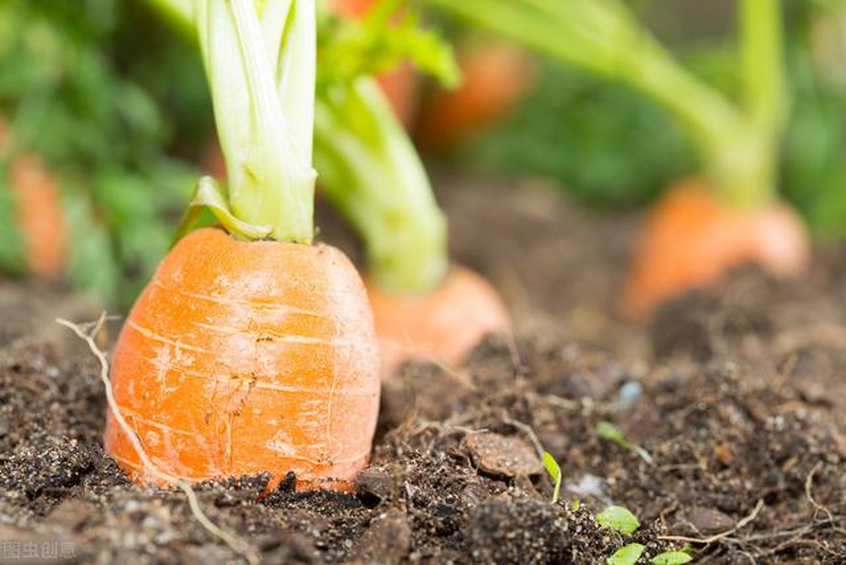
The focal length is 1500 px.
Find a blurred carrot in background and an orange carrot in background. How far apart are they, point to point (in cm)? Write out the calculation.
Blurred carrot in background: pixel (476, 93), depth ≈ 50.4 cm
Orange carrot in background: pixel (707, 245), depth ≈ 37.9 cm
Offset in the image plane ≈ 7.7 cm
Depth offset = 50.4 - 37.9 = 12.5 cm
Straight-line distance = sqrt(offset in the image plane^2 + depth offset^2) = sqrt(7.7^2 + 12.5^2) = 14.7 cm
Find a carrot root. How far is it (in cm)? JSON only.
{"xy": [249, 364], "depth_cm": 21.5}
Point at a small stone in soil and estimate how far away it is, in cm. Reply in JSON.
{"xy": [504, 455], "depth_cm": 22.5}
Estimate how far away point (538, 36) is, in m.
0.356
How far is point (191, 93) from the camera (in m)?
0.401
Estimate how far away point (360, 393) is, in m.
0.222
